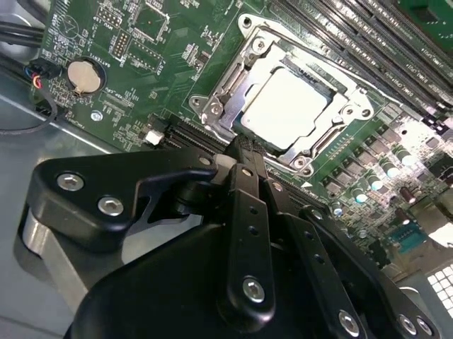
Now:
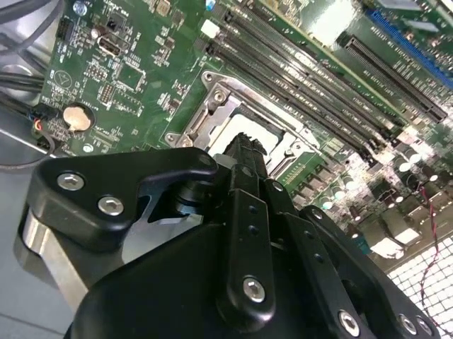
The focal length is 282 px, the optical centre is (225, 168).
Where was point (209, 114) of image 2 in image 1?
[246, 69]
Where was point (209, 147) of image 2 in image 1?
[242, 112]
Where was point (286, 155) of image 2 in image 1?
[333, 123]
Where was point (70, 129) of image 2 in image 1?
[76, 90]
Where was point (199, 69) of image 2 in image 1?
[235, 11]
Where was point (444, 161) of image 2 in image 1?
out of view
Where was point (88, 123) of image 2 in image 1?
[97, 84]
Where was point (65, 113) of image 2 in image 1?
[70, 70]
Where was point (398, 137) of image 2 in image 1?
out of view
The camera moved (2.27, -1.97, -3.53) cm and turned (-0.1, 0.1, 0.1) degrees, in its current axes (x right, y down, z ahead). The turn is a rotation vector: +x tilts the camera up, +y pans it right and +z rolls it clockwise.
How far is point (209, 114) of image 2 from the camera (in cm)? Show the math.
Same point in image 1: (246, 69)
Lens distortion: small
Corrected for the turn = (246, 69) rotated by (0.1, -0.1, -0.1) degrees = (245, 68)
Parallax in y = 68 - 114 = -46 px
Pixels from centre = 68 - 168 = -100 px
Depth = (focal length * move down - pixels from centre * move ahead) / parallax = (282 * (-1.97) - (-100) * (-3.53)) / (-46) = (-555.54 - 353) / (-46) = -908.54 / (-46) = 19.8 cm
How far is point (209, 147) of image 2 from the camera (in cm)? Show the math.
Same point in image 1: (242, 112)
Lens distortion: small
Corrected for the turn = (242, 112) rotated by (0.1, -0.1, -0.1) degrees = (241, 111)
Parallax in y = 111 - 147 = -36 px
Pixels from centre = 111 - 168 = -57 px
Depth = (focal length * move down - pixels from centre * move ahead) / parallax = (282 * (-1.97) - (-57) * (-3.53)) / (-36) = (-555.54 - 201.21) / (-36) = -756.75 / (-36) = 21.0 cm
